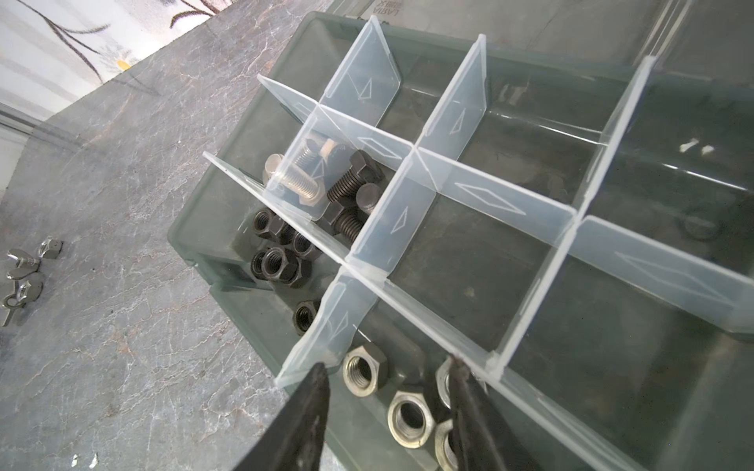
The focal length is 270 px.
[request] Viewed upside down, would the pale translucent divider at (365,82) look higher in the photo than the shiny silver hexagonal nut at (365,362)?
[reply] No.
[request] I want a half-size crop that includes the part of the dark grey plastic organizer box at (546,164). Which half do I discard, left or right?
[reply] Left.
